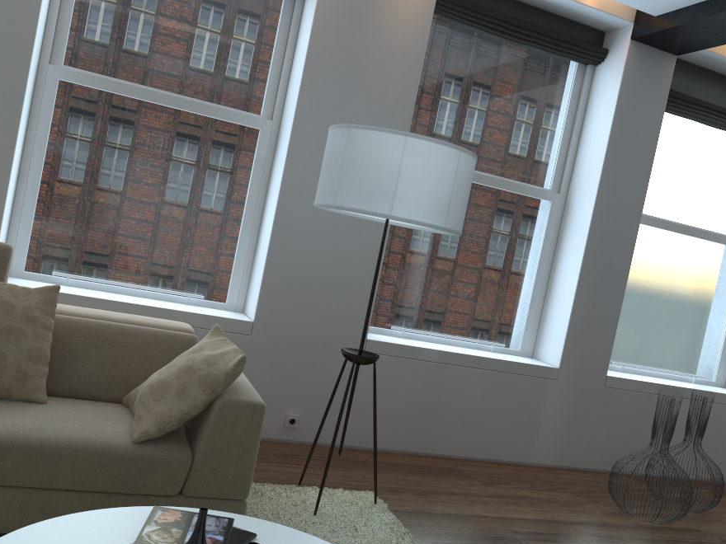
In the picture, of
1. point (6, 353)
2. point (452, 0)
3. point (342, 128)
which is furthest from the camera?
point (452, 0)

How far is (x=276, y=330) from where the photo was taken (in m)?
4.20

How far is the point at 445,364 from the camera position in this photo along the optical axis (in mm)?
4586

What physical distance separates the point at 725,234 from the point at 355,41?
341 centimetres

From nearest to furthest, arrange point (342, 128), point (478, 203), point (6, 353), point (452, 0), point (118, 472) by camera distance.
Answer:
point (118, 472), point (6, 353), point (342, 128), point (452, 0), point (478, 203)

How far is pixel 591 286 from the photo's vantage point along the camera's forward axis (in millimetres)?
4885

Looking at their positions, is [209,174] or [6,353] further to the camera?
[209,174]

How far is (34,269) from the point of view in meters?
4.06

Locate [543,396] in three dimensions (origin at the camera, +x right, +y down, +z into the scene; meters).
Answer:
(1.20, 0.83, 4.85)

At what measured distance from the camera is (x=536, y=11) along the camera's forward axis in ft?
15.9

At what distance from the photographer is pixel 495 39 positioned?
4867 millimetres

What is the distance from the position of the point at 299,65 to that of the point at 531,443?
2837mm

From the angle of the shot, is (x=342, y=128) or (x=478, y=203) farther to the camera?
(x=478, y=203)

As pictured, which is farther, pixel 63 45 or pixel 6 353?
pixel 63 45

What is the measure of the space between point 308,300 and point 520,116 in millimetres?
1996

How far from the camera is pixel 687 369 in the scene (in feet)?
18.6

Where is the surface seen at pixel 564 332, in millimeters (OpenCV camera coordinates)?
(1351, 406, 4882)

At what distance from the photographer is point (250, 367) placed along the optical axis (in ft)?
13.7

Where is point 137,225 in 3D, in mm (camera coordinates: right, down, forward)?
(-1293, -267, 4212)

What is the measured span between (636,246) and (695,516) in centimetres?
192

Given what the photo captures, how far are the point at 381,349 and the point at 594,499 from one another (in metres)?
1.57

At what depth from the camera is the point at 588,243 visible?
484 centimetres

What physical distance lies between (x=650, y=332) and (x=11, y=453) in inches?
179
